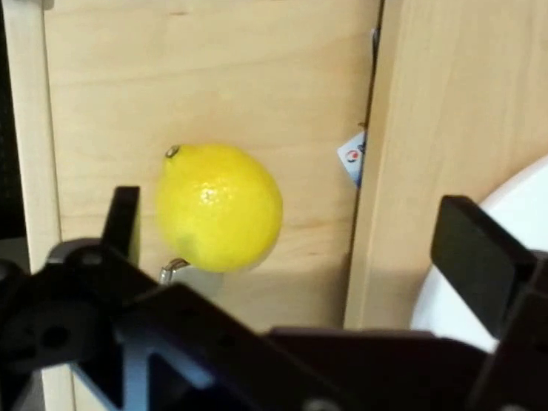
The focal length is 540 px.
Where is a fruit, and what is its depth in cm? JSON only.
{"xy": [219, 206], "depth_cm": 29.1}
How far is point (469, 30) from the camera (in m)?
0.302
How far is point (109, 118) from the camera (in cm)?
31.6
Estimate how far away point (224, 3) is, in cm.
30.5
